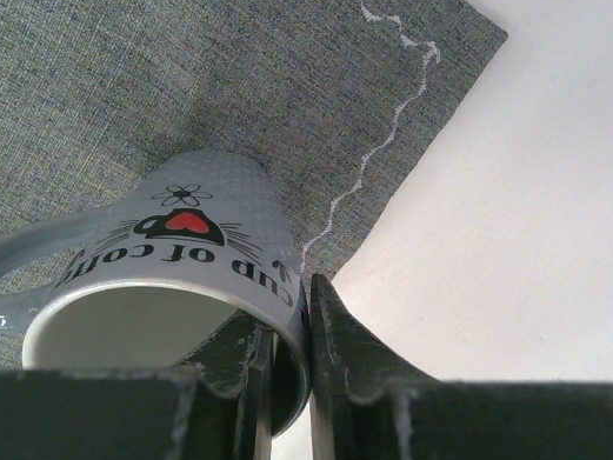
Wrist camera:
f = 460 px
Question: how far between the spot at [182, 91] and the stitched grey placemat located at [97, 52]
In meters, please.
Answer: Approximately 0.031 m.

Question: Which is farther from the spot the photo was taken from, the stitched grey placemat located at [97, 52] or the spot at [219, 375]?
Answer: The stitched grey placemat located at [97, 52].

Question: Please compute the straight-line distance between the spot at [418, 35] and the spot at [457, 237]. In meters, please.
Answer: Approximately 0.089 m.

